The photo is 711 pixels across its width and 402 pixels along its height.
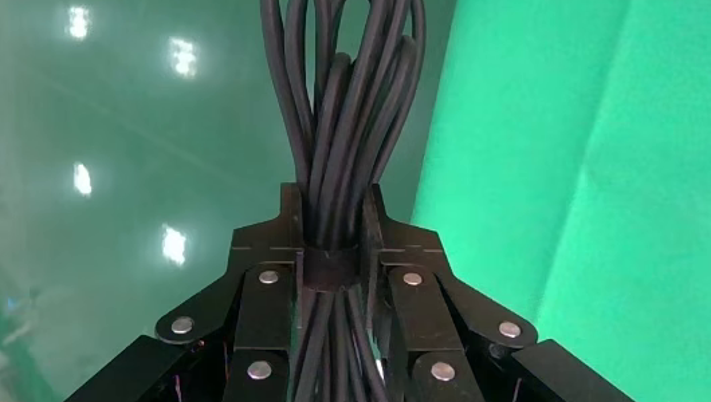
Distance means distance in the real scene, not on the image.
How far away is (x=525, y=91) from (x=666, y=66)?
0.276ft

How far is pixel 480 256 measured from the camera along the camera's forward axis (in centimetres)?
46.4

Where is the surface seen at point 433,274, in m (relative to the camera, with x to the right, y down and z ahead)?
(0.016, 0.016, 0.128)

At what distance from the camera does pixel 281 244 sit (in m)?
0.139

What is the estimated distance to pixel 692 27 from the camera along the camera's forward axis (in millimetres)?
346

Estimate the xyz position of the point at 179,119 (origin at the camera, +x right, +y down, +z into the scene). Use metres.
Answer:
(-0.200, -0.092, 0.643)

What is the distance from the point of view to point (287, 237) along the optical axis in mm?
142

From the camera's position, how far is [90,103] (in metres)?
0.752

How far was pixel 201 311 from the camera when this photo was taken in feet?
0.366

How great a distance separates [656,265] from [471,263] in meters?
0.128

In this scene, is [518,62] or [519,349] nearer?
[519,349]

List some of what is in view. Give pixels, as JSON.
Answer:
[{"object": "data cable", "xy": [342, 67]}]

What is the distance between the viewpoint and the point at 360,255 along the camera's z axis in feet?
0.526

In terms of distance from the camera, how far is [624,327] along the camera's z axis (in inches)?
16.31

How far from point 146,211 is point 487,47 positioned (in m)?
0.498

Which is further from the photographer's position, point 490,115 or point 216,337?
point 490,115

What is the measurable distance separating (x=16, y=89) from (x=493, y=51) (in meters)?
0.800

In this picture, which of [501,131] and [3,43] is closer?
[501,131]
